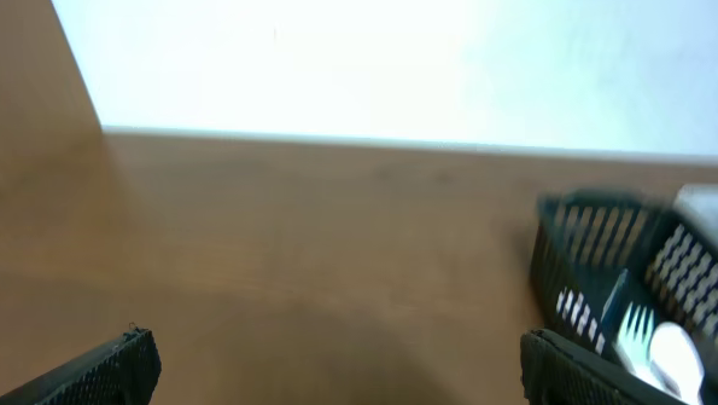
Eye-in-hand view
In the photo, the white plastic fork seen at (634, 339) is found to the right of the gripper.
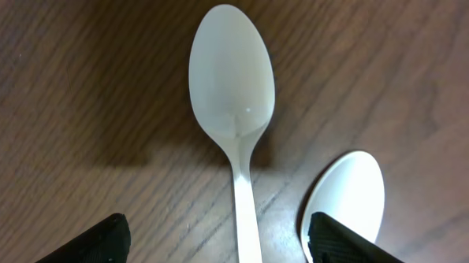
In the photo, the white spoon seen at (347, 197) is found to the right of the gripper.
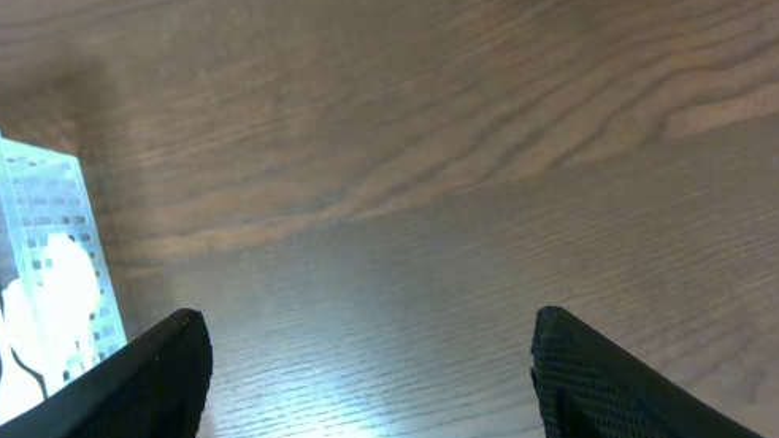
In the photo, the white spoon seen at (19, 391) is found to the left of the gripper.
